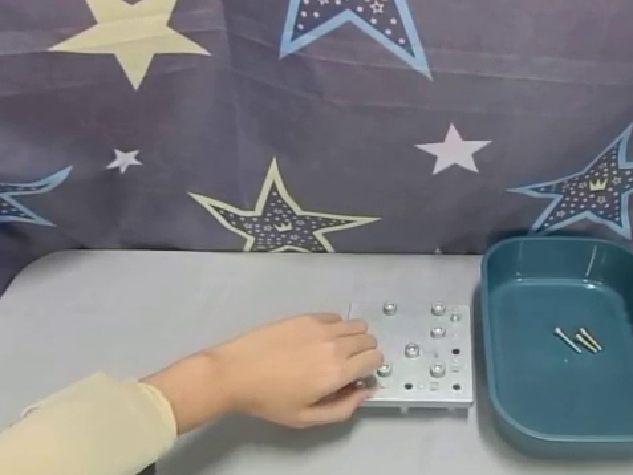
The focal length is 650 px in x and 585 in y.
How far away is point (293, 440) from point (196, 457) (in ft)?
0.260

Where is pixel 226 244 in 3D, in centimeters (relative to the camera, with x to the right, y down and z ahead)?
(-9.4, 0.8, 73.7)

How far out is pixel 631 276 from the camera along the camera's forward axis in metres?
0.614

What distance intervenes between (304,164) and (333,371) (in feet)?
0.733

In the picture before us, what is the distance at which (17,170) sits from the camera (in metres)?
0.657

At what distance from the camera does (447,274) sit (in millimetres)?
684

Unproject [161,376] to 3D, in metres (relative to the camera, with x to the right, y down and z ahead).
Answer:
(-0.102, 0.106, 0.476)

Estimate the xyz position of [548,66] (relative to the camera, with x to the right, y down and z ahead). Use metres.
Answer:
(0.175, -0.146, 0.467)

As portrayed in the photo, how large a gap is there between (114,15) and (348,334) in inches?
12.68

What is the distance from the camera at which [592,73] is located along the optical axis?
1.526 feet

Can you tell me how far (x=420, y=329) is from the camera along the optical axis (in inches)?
22.97

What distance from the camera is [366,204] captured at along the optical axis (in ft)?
2.111

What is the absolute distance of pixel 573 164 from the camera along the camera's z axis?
22.24 inches

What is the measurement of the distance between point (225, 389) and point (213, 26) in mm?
318

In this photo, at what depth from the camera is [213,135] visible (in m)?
0.648

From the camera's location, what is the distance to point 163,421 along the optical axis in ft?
1.451

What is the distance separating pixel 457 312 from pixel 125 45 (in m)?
0.376
